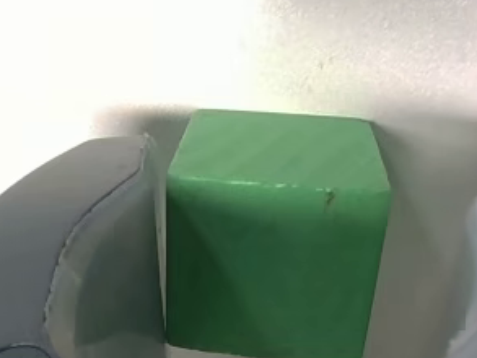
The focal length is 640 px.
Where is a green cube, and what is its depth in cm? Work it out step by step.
Location: (277, 196)
Endpoints: (166, 224), (382, 246)
Size in pixels = sqrt((382 - 166)^2 + (246 - 224)^2) = 217 px
Real size ≈ 3.8 cm
Distance from the camera = focal length * real size / size in pixels = 640 * 3.8 / 217 = 11.2 cm
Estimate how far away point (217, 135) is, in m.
0.132
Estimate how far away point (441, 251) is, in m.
0.156
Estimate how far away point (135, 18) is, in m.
0.145
